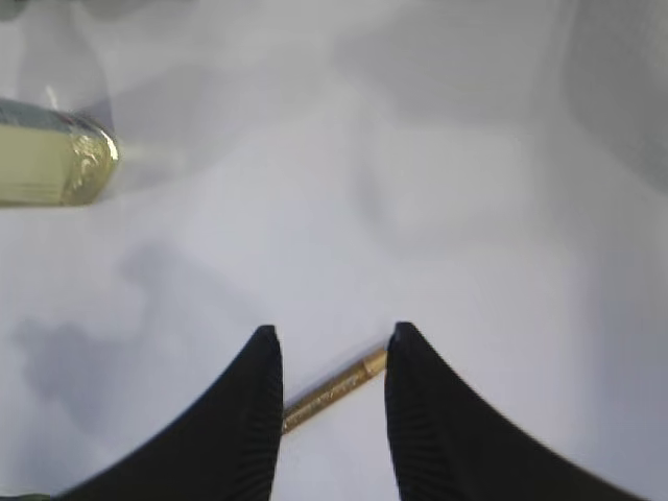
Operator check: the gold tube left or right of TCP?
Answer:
right
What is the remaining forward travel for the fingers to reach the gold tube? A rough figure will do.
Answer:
15 cm
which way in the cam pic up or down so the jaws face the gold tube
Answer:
down
